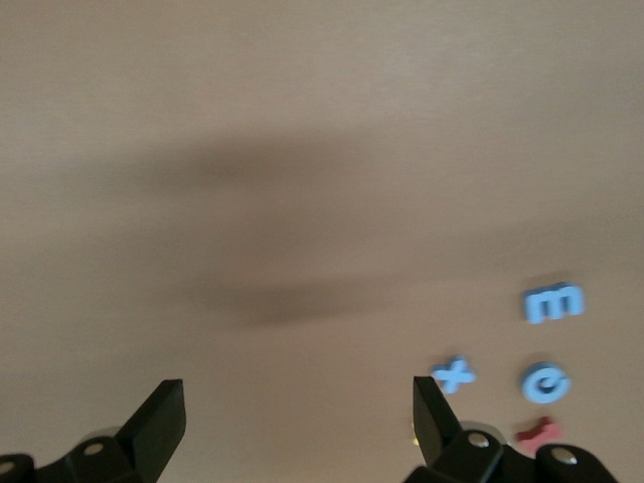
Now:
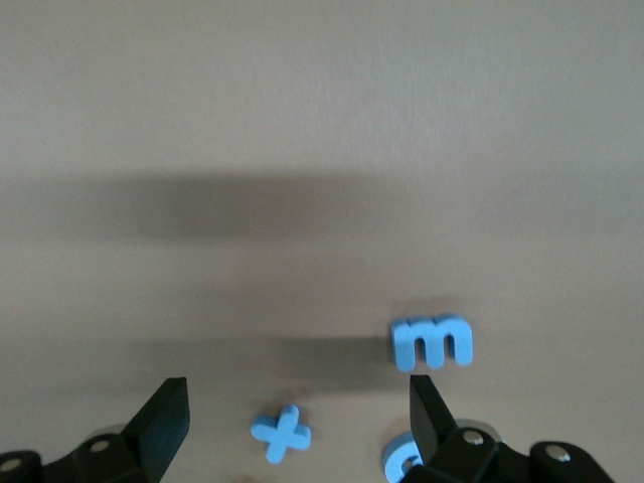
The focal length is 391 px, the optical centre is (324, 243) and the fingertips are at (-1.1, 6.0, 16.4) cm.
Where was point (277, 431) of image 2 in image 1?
[450, 372]
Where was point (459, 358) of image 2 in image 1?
[572, 310]
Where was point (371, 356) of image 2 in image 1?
[509, 316]
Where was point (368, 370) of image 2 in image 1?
[508, 326]
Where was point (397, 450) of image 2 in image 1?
[530, 376]
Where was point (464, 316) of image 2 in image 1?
[574, 282]
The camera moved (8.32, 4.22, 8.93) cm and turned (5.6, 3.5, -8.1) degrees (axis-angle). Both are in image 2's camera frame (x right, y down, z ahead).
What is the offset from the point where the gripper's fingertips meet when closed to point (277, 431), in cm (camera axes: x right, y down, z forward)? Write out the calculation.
Same point in image 1: (450, 372)
Lens distortion: small
Corrected for the turn = (450, 372) rotated by (-5.6, -3.5, 8.1) degrees = (406, 429)
Disparity in x = 406 - 277 = 129 px
Pixels from centre = 406 - 324 = 82 px
Depth = (focal length × move right - pixels from centre × move ahead) / disparity = (391 × 8.32 - 82 × 8.93) / 129 = (3253.12 - 732.26) / 129 = 2520.86 / 129 = 19.5 cm
Right of the camera = (x - centre x) × depth / focal length = (277 - 324) × 19.5 / 391 = -2.3 cm
Down from the camera = (y - centre y) × depth / focal length = (431 - 243) × 19.5 / 391 = 9.4 cm
From the fingertips = (right, down, depth) - fingertips = (-2.3, 9.4, 19.5) - (-1.1, 6.0, 16.4) = (-1.2, 3.4, 3.1) cm
Between the fingers? no
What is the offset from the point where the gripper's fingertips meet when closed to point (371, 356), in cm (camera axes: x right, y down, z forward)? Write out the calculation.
Same point in image 1: (509, 316)
Lens distortion: small
Corrected for the turn = (509, 316) rotated by (-5.6, -3.5, 8.1) degrees = (470, 378)
Disparity in x = 470 - 371 = 99 px
Pixels from centre = 470 - 324 = 146 px
Depth = (focal length × move right - pixels from centre × move ahead) / disparity = (391 × 8.32 - 146 × 8.93) / 99 = (3253.12 - 1303.78) / 99 = 1949.34 / 99 = 19.7 cm
Right of the camera = (x - centre x) × depth / focal length = (371 - 324) × 19.7 / 391 = 2.4 cm
Down from the camera = (y - centre y) × depth / focal length = (356 - 243) × 19.7 / 391 = 5.7 cm
From the fingertips = (right, down, depth) - fingertips = (2.4, 5.7, 19.7) - (-1.1, 6.0, 16.4) = (3.5, -0.3, 3.3) cm
Between the fingers? no
